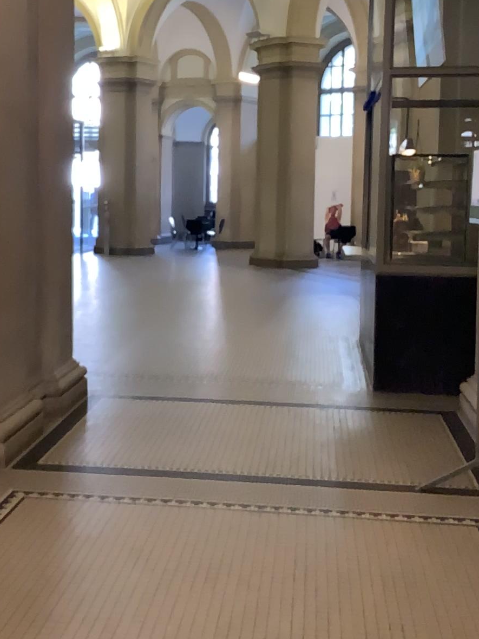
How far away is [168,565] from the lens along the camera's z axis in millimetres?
3734

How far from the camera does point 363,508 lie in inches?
175

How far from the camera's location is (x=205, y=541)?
13.1ft

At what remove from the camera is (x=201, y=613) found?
10.9 ft

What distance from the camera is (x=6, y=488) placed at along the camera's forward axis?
4566mm

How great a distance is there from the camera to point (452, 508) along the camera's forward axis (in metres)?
4.49

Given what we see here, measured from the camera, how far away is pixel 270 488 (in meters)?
4.66

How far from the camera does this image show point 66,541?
3944 mm
